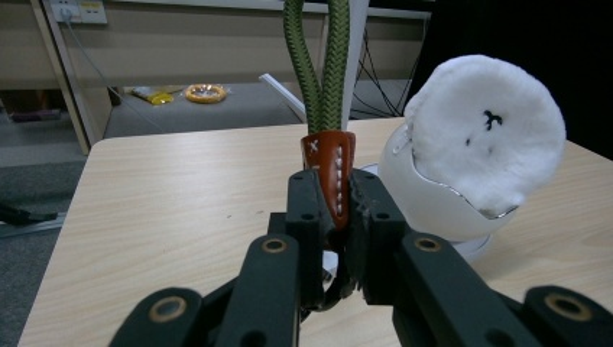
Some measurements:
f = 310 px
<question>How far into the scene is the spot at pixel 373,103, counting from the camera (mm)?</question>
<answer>It's 2142 millimetres away.</answer>
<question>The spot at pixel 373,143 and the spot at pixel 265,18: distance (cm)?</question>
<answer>117.9 centimetres or so.</answer>
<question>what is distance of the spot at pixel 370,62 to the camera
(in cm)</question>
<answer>It's roughly 171.7 centimetres from the lens.</answer>
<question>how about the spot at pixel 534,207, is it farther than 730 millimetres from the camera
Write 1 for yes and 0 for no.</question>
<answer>0</answer>
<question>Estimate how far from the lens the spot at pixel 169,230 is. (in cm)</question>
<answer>That's 30.9 centimetres.</answer>
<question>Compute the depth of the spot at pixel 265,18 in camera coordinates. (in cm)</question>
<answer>143.5 centimetres, roughly.</answer>
